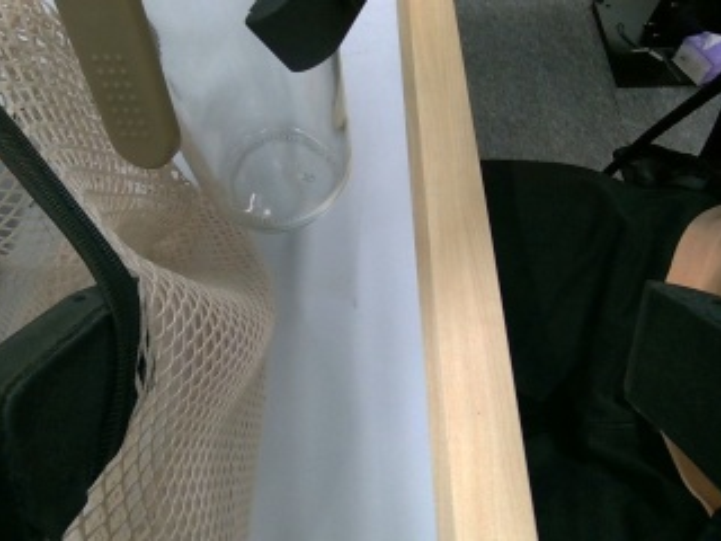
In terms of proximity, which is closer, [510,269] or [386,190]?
[386,190]

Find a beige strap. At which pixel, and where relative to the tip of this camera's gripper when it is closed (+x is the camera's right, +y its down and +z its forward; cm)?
(120, 77), offset (-5.1, -4.4, -2.3)

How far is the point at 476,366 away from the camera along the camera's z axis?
0.281 metres

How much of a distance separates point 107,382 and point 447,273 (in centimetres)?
24.9

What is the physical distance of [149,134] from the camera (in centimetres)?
9.8

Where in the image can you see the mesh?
[206, 339]

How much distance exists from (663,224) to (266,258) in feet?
1.056

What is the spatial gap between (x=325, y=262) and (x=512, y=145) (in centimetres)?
89.8

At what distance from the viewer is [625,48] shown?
115.8cm

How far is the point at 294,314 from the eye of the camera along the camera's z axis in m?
0.281

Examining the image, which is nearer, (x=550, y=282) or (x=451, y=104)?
(x=451, y=104)

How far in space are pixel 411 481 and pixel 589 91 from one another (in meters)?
1.148

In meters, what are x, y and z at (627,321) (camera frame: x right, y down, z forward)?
(0.207, 0.039, 0.384)

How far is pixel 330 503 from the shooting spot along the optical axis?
0.239m

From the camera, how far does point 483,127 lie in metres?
1.096

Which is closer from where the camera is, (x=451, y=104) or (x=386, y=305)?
(x=386, y=305)

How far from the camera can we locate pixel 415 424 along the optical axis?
0.254 meters

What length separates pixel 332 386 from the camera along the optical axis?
0.863 feet

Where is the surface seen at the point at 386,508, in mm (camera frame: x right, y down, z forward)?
(12, 116, 238)
